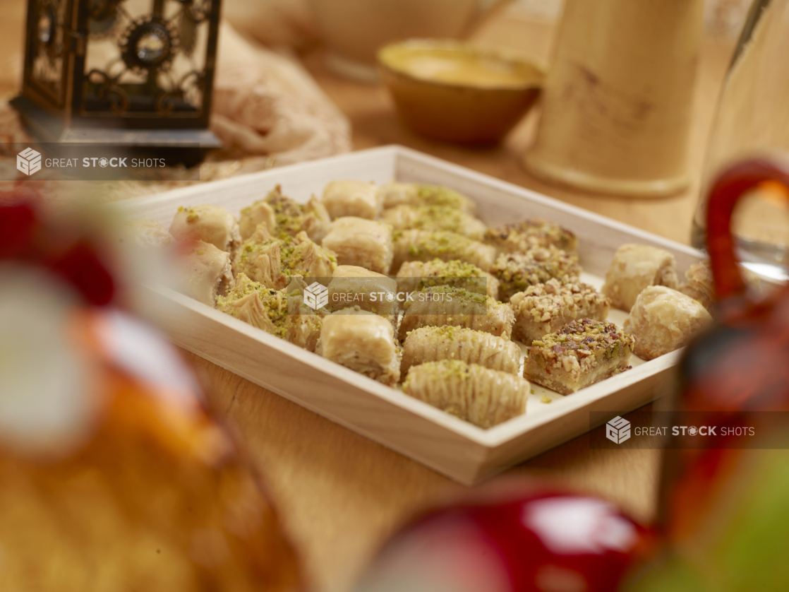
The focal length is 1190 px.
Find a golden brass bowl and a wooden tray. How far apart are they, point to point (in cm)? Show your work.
Golden brass bowl: at (459, 88), depth ≈ 78.0 cm
Wooden tray: at (369, 395), depth ≈ 43.1 cm
Gap in the image plane ≈ 17.9 cm
Depth gap = 78.0 − 43.1 = 34.9 cm
Distance = √(gap in the image plane² + depth gap²) = √(17.9² + 34.9²) = 39.2 cm
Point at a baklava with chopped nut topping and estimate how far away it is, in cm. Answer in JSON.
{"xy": [468, 391], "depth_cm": 44.8}
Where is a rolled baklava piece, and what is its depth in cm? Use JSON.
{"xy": [460, 348], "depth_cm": 48.8}
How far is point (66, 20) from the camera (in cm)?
63.6
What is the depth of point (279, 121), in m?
0.761
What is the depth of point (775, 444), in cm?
28.5
